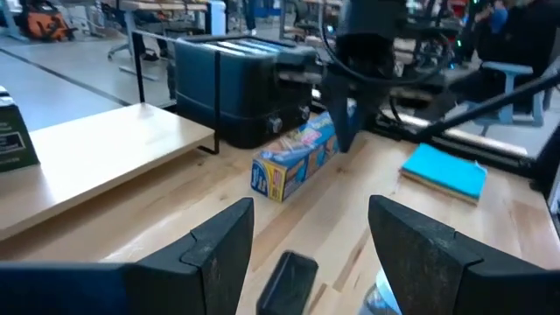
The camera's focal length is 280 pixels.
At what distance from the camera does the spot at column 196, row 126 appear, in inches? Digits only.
19.8

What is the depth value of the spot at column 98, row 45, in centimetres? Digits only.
515.8

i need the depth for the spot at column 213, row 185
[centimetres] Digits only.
43.2

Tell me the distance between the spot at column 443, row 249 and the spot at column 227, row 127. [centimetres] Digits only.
49.5

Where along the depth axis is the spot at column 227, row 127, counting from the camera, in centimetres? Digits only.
53.2

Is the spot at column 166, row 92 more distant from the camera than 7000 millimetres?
Nope.

